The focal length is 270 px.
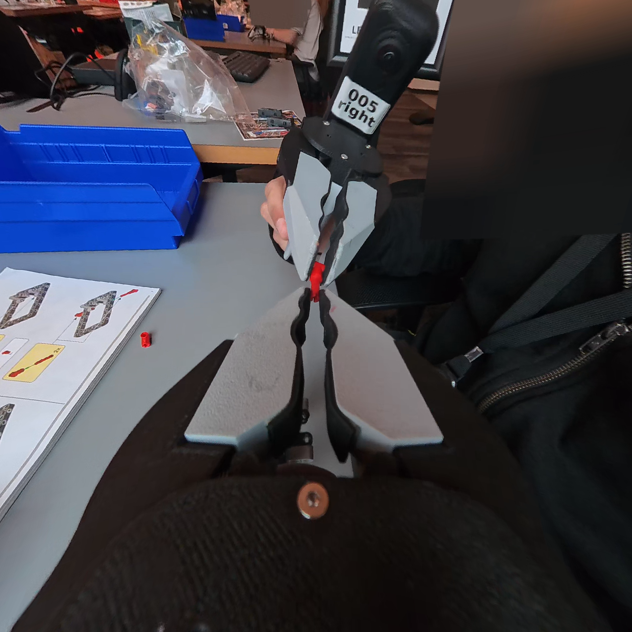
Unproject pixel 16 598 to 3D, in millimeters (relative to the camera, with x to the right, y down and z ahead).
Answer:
(-183, 173, 162)

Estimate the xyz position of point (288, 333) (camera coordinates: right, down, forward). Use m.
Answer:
(-0.010, 0.006, 0.098)

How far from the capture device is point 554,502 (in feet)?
0.556

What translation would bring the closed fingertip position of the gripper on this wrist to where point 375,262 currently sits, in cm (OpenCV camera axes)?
(9.0, -6.5, 24.8)

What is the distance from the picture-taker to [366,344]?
9.4 centimetres

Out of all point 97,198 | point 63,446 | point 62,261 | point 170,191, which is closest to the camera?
point 63,446

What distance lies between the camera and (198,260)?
38.2 centimetres

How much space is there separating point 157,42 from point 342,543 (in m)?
0.802

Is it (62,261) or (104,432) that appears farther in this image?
(62,261)

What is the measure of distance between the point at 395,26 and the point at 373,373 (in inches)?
8.08

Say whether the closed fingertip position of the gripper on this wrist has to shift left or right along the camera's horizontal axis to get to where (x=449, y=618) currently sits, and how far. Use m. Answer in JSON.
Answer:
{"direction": "right", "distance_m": 0.019}

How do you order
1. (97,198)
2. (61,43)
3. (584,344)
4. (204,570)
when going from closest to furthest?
1. (204,570)
2. (584,344)
3. (97,198)
4. (61,43)

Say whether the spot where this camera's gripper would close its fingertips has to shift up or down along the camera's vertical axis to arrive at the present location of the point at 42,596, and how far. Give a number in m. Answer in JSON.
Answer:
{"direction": "down", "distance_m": 0.060}

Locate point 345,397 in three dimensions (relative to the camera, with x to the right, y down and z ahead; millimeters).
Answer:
(8, 23, 75)

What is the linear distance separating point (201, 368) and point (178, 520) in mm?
43

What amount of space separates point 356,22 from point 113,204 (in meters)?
0.593

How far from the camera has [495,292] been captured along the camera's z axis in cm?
25.4

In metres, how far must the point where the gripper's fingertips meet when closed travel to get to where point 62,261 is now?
0.411

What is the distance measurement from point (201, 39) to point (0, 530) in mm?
2897

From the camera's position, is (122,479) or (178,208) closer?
(122,479)

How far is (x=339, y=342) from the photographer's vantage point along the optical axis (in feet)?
0.310

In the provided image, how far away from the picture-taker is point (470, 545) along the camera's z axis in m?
0.044

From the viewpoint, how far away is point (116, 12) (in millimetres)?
2958

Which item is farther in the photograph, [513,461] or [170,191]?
[170,191]

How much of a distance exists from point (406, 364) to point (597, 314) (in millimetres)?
181

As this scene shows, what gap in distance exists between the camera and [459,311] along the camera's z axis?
29.9cm

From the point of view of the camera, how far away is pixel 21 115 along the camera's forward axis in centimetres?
54.2
